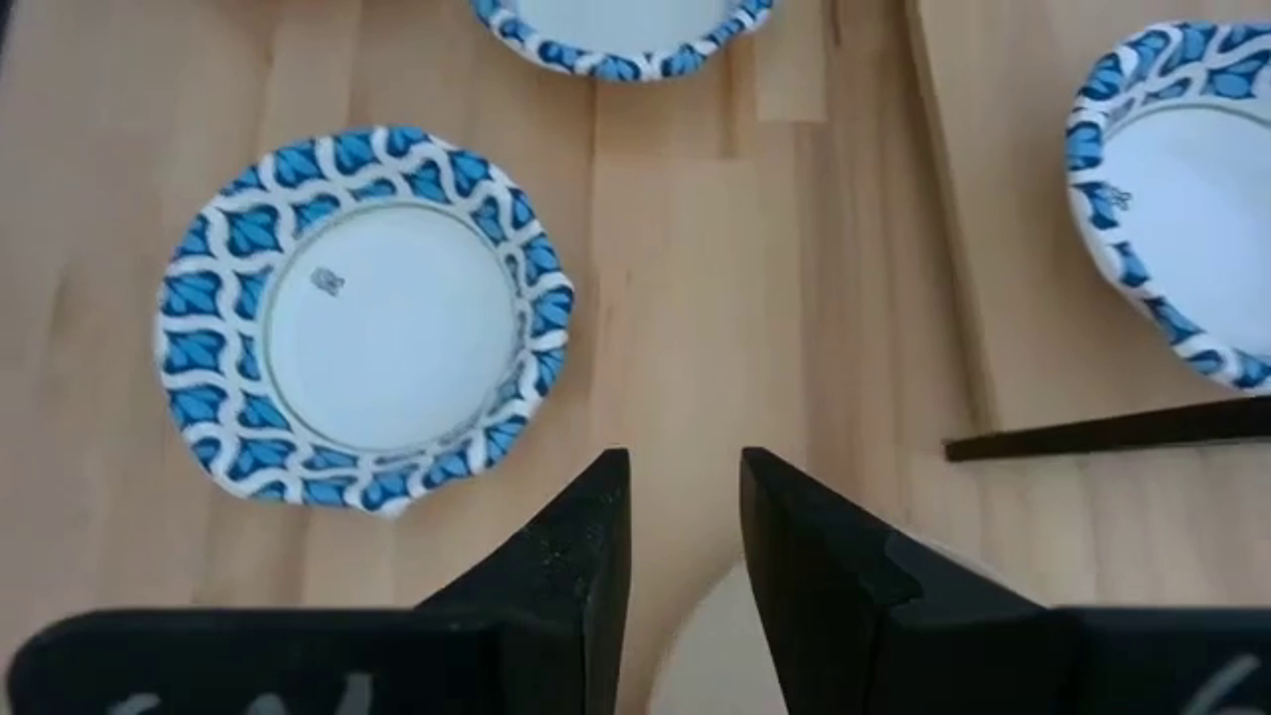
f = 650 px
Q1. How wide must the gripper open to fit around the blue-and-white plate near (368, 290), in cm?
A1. 17.8cm

